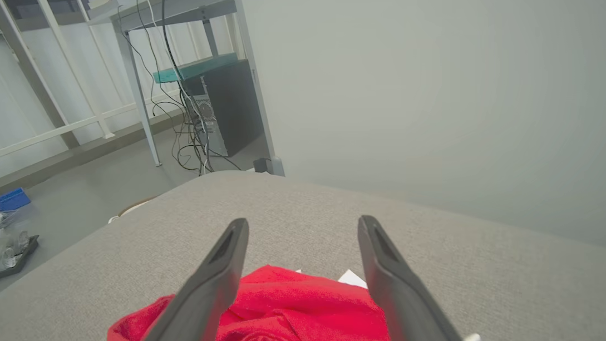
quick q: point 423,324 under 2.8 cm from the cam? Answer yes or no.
No.
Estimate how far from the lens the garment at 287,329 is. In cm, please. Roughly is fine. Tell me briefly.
The camera sees the garment at 287,329 at a depth of 18 cm.
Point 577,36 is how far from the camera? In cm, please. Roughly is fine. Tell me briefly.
Measured from the camera, point 577,36 is 40 cm away.
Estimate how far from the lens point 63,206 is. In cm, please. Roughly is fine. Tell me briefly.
The camera is separated from point 63,206 by 129 cm.
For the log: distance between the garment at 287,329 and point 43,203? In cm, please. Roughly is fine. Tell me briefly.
Measured in 3D, the distance from the garment at 287,329 to point 43,203 is 174 cm.
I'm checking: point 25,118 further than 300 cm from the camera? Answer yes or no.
No.
